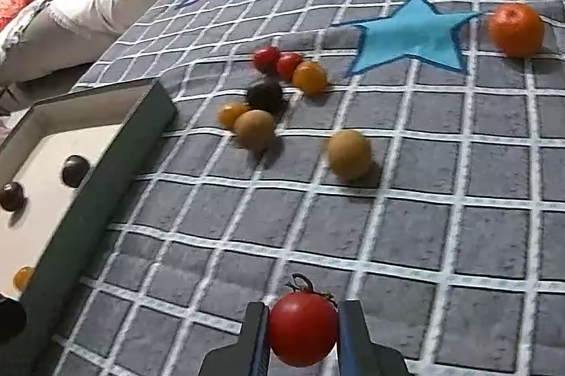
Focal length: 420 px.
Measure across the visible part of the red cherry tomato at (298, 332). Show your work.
Actual size: about 2.2 cm
Edge pixels: (281, 360), (325, 293)
Size in the image = sqrt((325 - 281)^2 + (360 - 293)^2) = 80 px
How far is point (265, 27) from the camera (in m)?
0.36
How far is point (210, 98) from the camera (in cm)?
31.5
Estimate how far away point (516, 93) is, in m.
0.22
